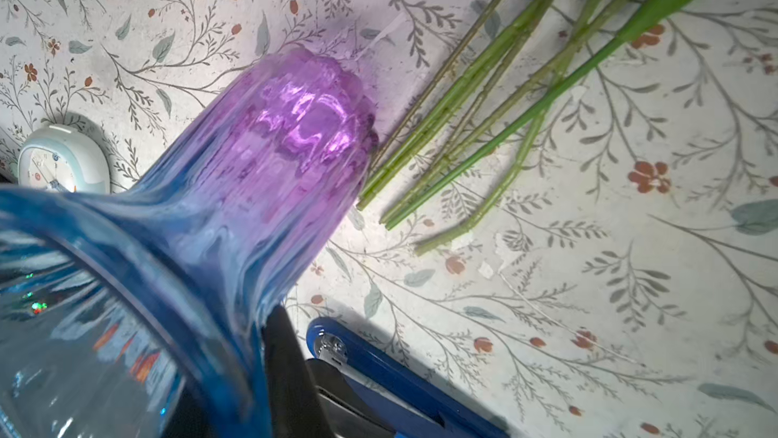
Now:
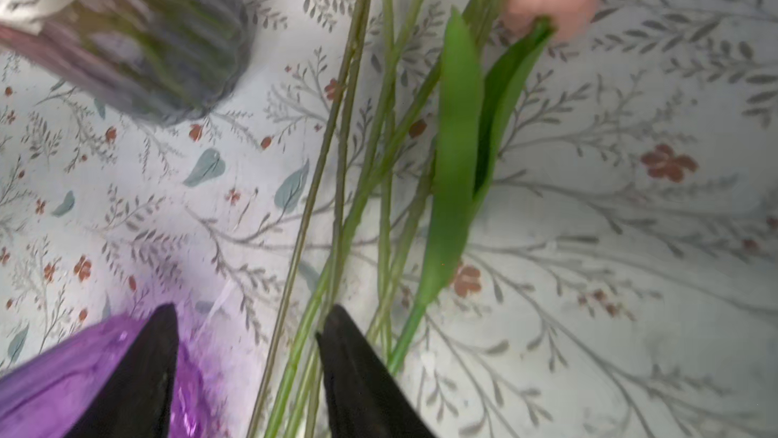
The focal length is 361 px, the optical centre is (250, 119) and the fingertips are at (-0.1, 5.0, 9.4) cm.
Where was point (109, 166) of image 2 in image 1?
out of view
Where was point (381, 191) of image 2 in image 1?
out of view
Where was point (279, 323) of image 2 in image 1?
[451, 59]
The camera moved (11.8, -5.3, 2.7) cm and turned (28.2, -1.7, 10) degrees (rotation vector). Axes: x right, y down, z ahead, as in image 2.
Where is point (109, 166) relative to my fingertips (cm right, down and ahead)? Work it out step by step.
Match in image 1: out of view, so can't triangulate
Depth ≈ 27.3 cm
Right of the camera ≈ -10.7 cm
Down from the camera ≈ 3.3 cm
From the fingertips = (right, down, depth) − fingertips = (-10.7, 3.3, 27.3) − (-0.1, 5.0, 9.4) = (-10.6, -1.7, 17.9) cm
Between the fingers? no
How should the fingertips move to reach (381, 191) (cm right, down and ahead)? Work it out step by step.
Match in image 1: out of view, so can't triangulate
Depth ≈ 17.0 cm
Right of the camera ≈ 6.2 cm
Down from the camera ≈ 3.2 cm
From the fingertips = (right, down, depth) − fingertips = (6.2, 3.2, 17.0) − (-0.1, 5.0, 9.4) = (6.3, -1.8, 7.6) cm
Between the fingers? no
